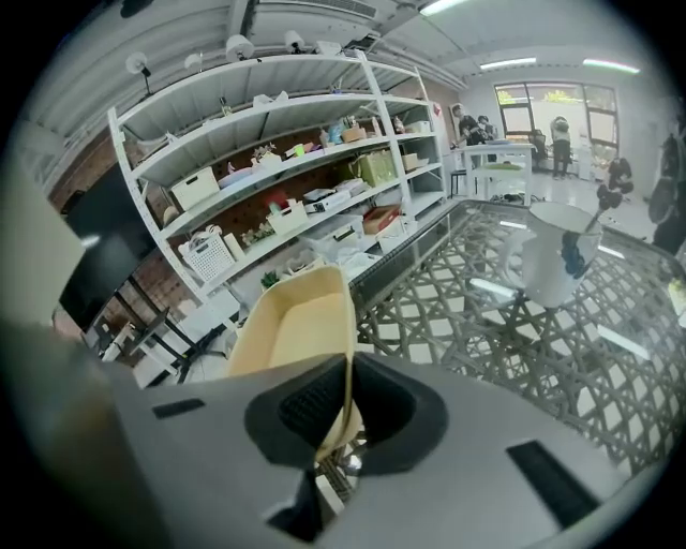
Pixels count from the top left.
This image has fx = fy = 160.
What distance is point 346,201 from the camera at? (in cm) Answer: 120 cm
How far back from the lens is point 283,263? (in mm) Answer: 1635 mm
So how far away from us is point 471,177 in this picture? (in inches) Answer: 43 in
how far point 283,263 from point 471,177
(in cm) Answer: 199 cm
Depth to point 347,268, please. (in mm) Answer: 1258 mm
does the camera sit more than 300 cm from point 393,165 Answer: no
